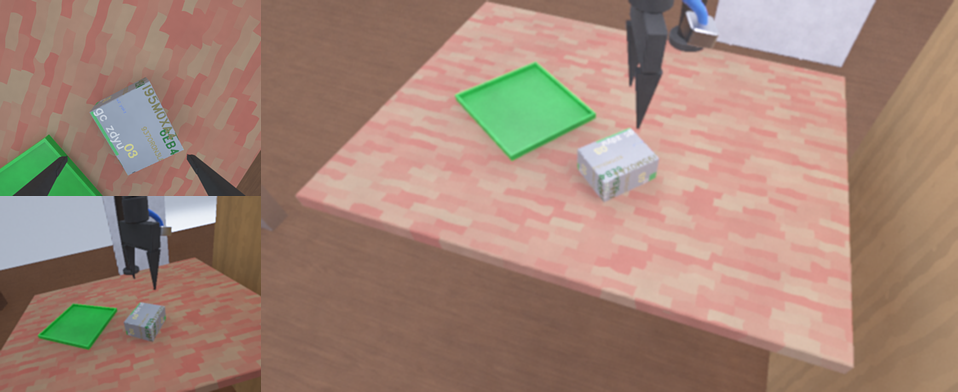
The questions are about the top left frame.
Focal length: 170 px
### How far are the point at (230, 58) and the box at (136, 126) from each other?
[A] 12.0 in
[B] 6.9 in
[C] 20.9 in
[B] 6.9 in

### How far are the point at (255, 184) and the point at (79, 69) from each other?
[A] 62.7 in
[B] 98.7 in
[A] 62.7 in

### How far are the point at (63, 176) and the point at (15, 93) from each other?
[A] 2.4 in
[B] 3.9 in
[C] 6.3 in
[C] 6.3 in

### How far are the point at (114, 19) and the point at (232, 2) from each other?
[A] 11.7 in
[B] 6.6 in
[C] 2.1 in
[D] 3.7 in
[B] 6.6 in

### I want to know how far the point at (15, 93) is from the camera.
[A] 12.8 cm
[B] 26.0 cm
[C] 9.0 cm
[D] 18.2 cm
[B] 26.0 cm

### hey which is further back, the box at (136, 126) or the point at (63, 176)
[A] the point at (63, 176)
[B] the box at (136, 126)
[A] the point at (63, 176)

